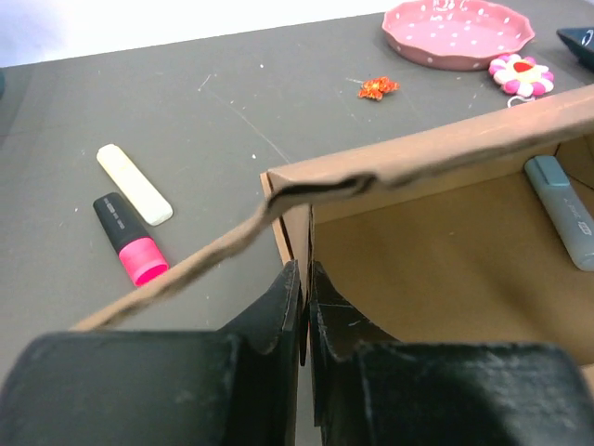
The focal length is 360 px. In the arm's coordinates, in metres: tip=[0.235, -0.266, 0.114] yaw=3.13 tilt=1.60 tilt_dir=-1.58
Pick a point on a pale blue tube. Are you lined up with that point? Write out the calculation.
Pale blue tube: at (570, 216)
Going straight down, the gripper lands at: (308, 365)
Offset right in the image: about 0.186 m
Offset up in the image: about 0.089 m
Image right, in the arm's axes = (cos(yaw), sin(yaw)) = (cos(3.13), sin(3.13)) = (-1.000, 0.012)
Image up, in the arm's axes = (-sin(yaw), cos(yaw)) = (-0.012, -1.000)
Move = offset right * image right + offset up * image up = 0.186 * (-1.000, 0.012) + 0.089 * (-0.012, -1.000) = (-0.187, -0.087) m
Goal = tip + move = (0.235, -0.266) + (-0.187, -0.087) = (0.048, -0.353) m
Length of the move = sqrt((-0.187)^2 + (-0.087)^2) = 0.206 m
Lined up (within 0.02 m)? 0.206 >= 0.02, so no
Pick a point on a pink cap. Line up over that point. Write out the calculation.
Pink cap: at (143, 260)
Going straight down, the gripper lands at: (308, 365)
Offset right in the image: about -0.120 m
Offset up in the image: about 0.070 m
Image right, in the arm's axes = (cos(yaw), sin(yaw)) = (cos(3.13), sin(3.13)) = (-1.000, 0.012)
Image up, in the arm's axes = (-sin(yaw), cos(yaw)) = (-0.012, -1.000)
Move = offset right * image right + offset up * image up = -0.120 * (-1.000, 0.012) + 0.070 * (-0.012, -1.000) = (0.119, -0.071) m
Goal = tip + move = (0.235, -0.266) + (0.119, -0.071) = (0.354, -0.337) m
Length of the move = sqrt(0.119^2 + (-0.071)^2) = 0.139 m
Lined up to begin with (within 0.02 m)? 0.139 >= 0.02, so no
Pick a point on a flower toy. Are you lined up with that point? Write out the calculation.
Flower toy: at (526, 79)
Going straight down, the gripper lands at: (308, 365)
Offset right in the image: about 0.248 m
Offset up in the image: about 0.310 m
Image right, in the arm's axes = (cos(yaw), sin(yaw)) = (cos(3.13), sin(3.13)) = (-1.000, 0.012)
Image up, in the arm's axes = (-sin(yaw), cos(yaw)) = (-0.012, -1.000)
Move = offset right * image right + offset up * image up = 0.248 * (-1.000, 0.012) + 0.310 * (-0.012, -1.000) = (-0.252, -0.307) m
Goal = tip + move = (0.235, -0.266) + (-0.252, -0.307) = (-0.017, -0.573) m
Length of the move = sqrt((-0.252)^2 + (-0.307)^2) = 0.397 m
Lined up (within 0.02 m)? 0.397 >= 0.02, so no
